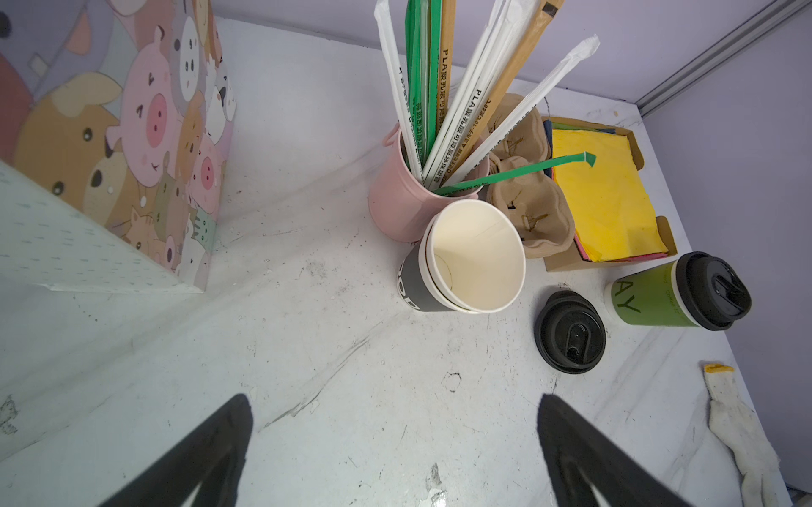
the lid located at [571, 333] sideways correction:
21.6 centimeters to the right
approach-axis distance from the jaw tips to the lid located at [571, 333]:
21.2 centimeters
the green paper cup located at [689, 293] lateral side relative to the gripper:
Right
fingertips to the green paper cup located at [689, 293] along approach axis:
21.1 centimeters
